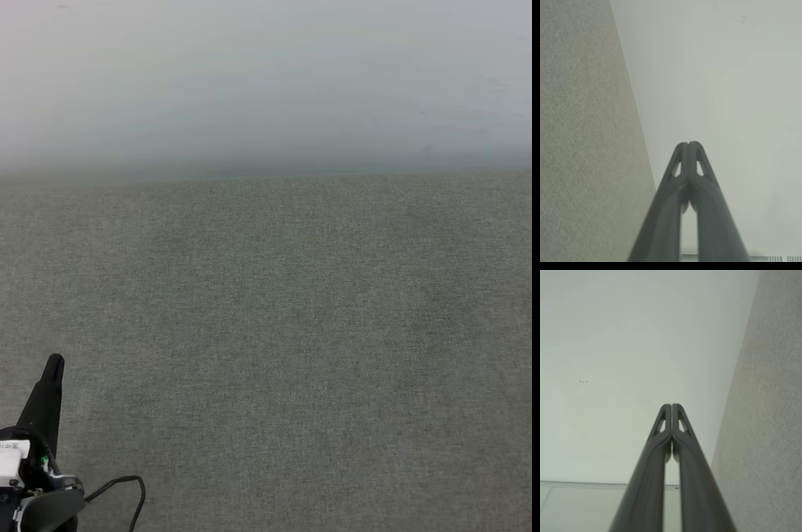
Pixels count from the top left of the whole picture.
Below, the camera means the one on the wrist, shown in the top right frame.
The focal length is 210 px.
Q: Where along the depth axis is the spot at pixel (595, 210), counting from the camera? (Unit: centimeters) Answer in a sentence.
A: Seen from the camera, the spot at pixel (595, 210) lies at a depth of 25.6 cm.
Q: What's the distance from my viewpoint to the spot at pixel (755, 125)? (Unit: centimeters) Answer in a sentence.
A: The camera is separated from the spot at pixel (755, 125) by 66.7 cm.
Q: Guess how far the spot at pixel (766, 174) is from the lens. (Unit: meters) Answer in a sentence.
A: From the lens, the spot at pixel (766, 174) is about 0.775 m away.
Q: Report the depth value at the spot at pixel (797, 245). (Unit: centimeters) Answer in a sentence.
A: Seen from the camera, the spot at pixel (797, 245) lies at a depth of 96.2 cm.
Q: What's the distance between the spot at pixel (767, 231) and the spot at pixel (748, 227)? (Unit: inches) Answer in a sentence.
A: From the spot at pixel (767, 231) to the spot at pixel (748, 227) it is 3.5 in.
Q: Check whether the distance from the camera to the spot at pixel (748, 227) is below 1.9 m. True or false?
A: True
